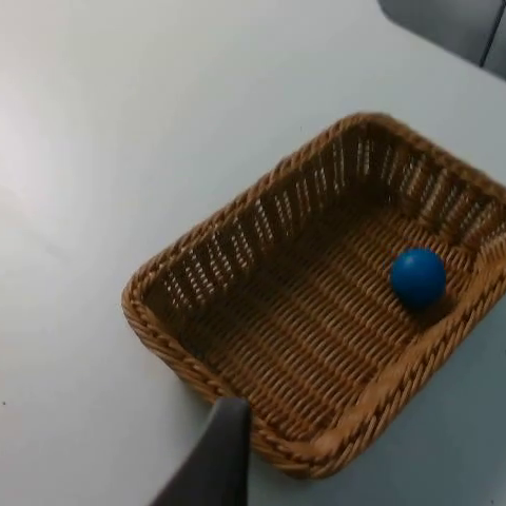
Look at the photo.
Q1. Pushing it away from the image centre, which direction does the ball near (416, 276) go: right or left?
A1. Right.

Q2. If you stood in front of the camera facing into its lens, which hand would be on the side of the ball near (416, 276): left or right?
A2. Left.

